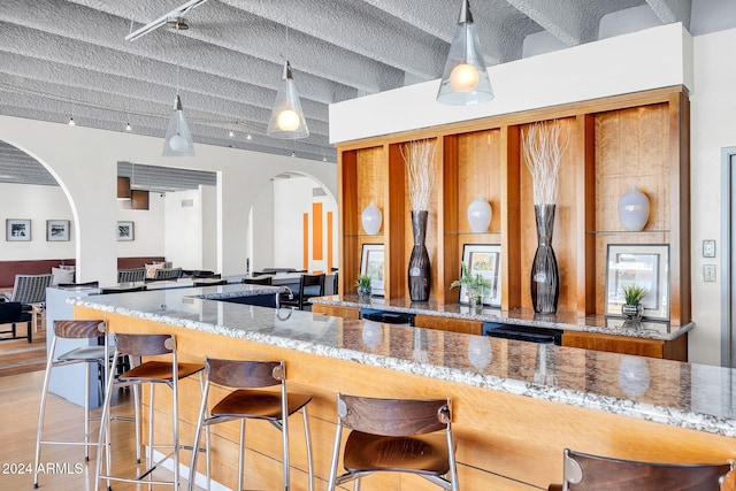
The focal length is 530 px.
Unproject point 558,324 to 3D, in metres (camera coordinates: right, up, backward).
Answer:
(1.22, -0.51, -3.39)

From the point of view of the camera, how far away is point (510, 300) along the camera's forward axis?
4031 millimetres

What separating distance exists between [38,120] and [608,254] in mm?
6379

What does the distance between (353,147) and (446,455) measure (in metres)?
3.69

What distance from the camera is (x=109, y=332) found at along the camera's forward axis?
11.9 feet

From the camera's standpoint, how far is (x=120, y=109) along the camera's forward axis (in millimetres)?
6051

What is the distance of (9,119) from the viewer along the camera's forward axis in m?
6.11

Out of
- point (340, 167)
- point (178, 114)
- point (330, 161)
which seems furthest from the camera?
point (330, 161)

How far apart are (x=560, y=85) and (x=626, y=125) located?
55 cm

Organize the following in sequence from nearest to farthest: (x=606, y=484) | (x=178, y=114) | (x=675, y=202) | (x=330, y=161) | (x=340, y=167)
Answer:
(x=606, y=484) → (x=675, y=202) → (x=178, y=114) → (x=340, y=167) → (x=330, y=161)

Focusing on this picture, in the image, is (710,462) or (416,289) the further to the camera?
(416,289)

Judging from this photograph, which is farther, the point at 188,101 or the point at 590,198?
the point at 188,101

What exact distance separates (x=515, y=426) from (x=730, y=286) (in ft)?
8.39

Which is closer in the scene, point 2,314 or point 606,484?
point 606,484

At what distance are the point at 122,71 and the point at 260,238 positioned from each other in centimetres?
498

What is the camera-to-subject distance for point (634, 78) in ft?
11.0

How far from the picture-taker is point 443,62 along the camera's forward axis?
4824mm

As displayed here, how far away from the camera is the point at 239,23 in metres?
3.92

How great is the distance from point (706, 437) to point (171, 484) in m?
2.77

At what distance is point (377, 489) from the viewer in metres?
2.28

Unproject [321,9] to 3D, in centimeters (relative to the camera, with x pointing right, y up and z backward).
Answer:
(-32, 164, -367)

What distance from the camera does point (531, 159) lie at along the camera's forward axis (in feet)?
13.4

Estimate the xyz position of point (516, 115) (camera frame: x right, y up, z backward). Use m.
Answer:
(1.11, 0.97, -3.95)
